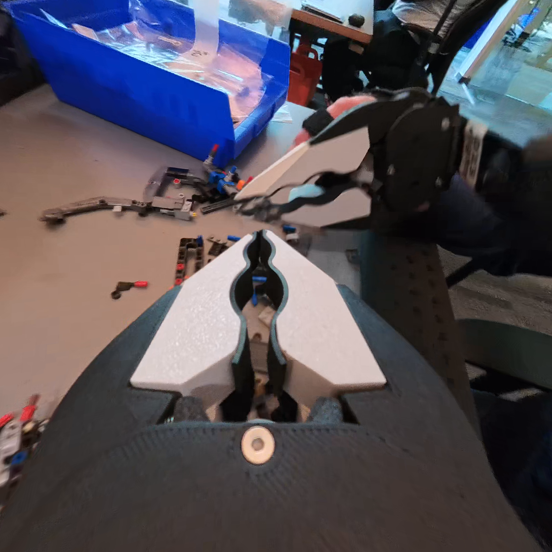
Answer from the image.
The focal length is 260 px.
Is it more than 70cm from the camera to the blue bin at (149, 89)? No
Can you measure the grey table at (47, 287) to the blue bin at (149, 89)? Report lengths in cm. 24.0cm
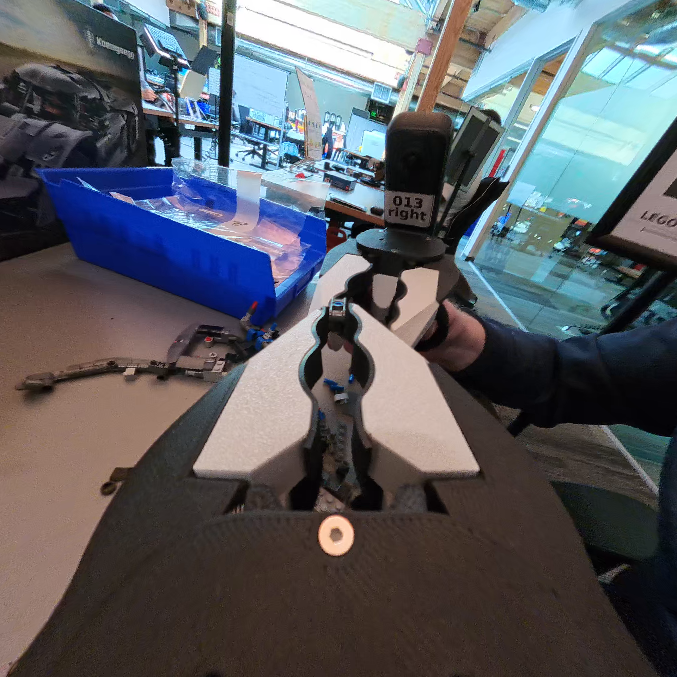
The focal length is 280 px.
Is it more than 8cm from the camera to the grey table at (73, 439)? Yes
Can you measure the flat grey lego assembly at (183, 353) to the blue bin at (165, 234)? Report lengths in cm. 13.6cm
